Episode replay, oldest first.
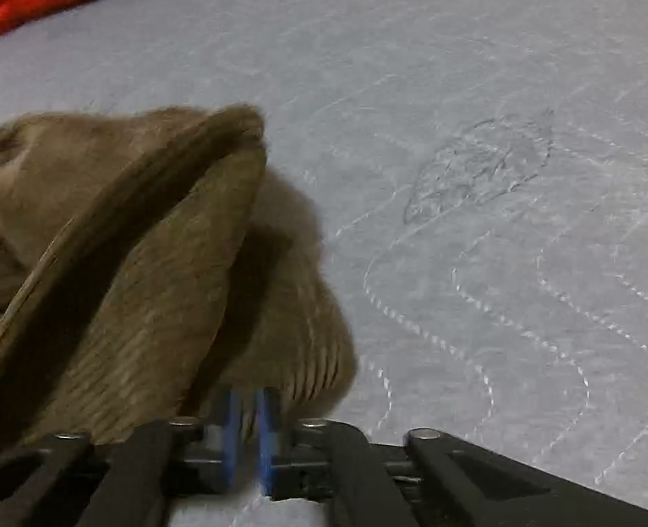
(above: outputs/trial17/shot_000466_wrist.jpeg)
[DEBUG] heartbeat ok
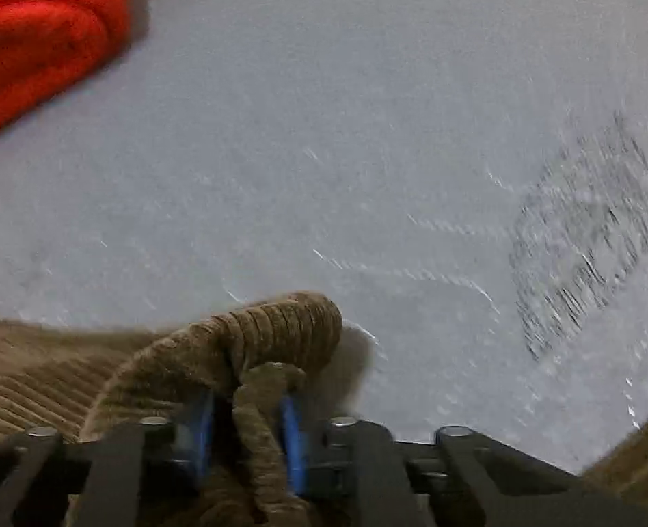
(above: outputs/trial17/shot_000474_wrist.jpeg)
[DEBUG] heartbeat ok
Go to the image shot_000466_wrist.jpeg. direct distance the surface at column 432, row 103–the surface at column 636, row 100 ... 17.8 cm
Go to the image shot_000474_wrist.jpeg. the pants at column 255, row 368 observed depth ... 15.0 cm
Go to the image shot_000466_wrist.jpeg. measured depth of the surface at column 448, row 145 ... 34.5 cm
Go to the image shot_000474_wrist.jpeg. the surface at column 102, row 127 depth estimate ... 48.7 cm
